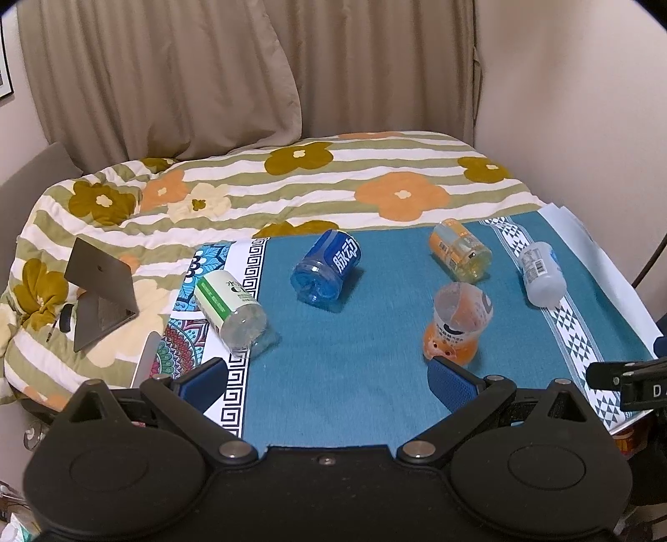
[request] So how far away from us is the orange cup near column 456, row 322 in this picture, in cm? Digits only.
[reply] 26.2
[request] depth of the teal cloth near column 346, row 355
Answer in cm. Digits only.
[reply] 34.5
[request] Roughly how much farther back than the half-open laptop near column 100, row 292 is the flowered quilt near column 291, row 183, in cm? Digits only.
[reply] 39.9
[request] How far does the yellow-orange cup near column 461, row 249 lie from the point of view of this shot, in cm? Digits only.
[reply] 37.4
